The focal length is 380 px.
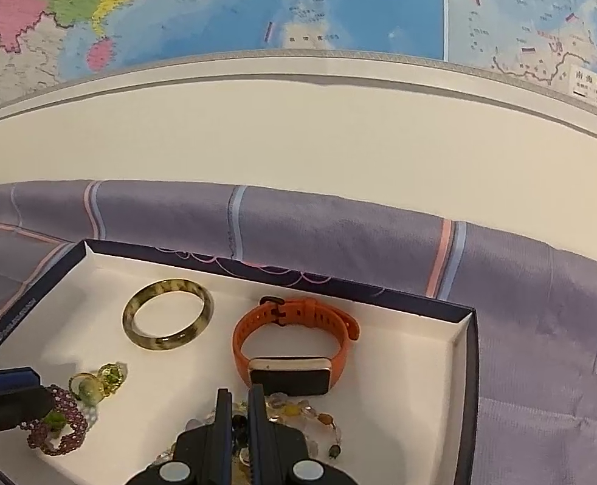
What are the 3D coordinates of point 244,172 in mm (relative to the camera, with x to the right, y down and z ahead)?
(-44, -59, 305)

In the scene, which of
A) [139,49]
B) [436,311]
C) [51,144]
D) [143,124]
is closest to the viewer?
[436,311]

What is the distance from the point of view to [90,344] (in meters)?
0.22

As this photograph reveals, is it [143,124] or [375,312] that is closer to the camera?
[375,312]

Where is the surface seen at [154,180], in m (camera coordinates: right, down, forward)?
(-0.135, -0.062, 0.334)

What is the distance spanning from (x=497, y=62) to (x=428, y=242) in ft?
0.46

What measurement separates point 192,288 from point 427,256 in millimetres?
171

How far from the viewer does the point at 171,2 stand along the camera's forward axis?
9.22 inches

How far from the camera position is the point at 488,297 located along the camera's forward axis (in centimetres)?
25.4

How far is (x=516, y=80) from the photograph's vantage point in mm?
198

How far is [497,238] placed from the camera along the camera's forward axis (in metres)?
0.25

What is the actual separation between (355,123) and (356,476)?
0.724 ft

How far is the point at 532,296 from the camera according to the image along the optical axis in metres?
0.24

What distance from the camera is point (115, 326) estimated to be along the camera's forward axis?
231 mm

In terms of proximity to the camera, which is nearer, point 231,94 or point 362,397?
point 362,397

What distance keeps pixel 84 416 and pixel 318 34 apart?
0.929 feet

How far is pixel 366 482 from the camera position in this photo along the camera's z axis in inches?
5.85

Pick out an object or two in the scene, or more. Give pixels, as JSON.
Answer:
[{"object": "bead necklace", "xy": [296, 416]}, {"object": "purple bracelet", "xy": [59, 431]}]
